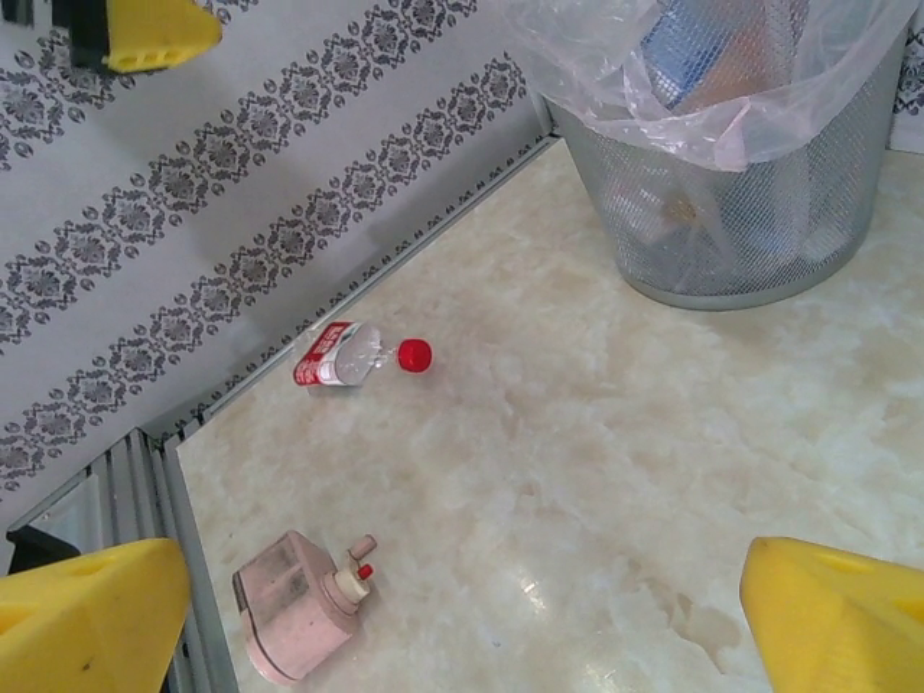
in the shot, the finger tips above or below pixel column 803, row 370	below
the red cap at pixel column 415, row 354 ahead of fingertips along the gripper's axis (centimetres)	40.9
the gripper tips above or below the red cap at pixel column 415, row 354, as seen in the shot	below
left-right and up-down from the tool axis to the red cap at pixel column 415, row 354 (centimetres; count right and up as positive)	-4.3, -16.0
